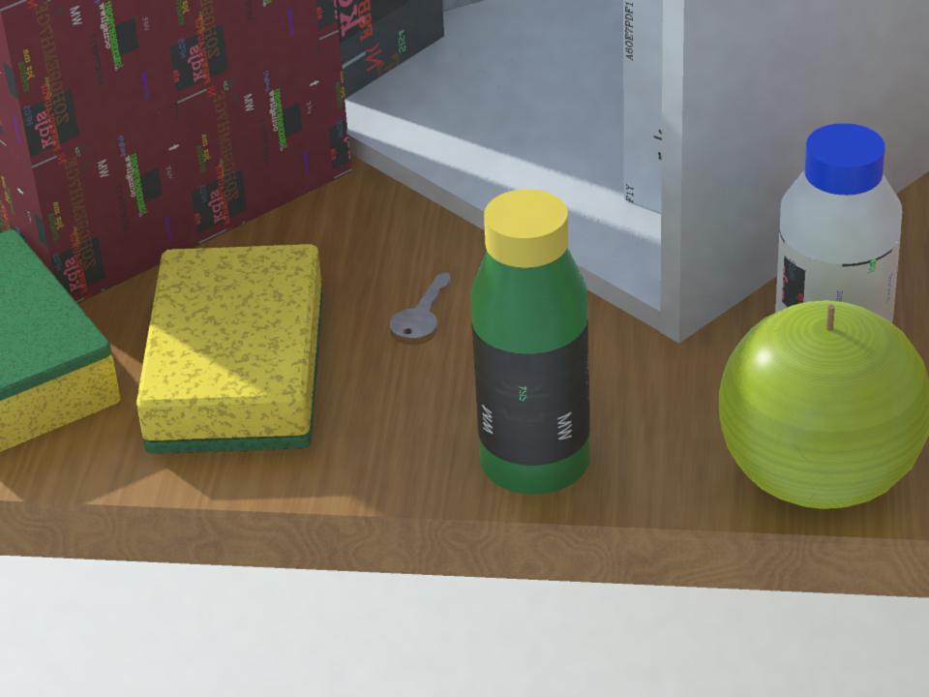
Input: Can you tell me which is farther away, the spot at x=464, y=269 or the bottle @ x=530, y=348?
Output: spot at x=464, y=269
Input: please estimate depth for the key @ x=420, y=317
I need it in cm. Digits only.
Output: 96.7
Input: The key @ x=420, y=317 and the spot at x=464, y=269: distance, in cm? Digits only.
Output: 4.1
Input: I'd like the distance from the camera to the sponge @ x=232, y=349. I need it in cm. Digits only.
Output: 91.9
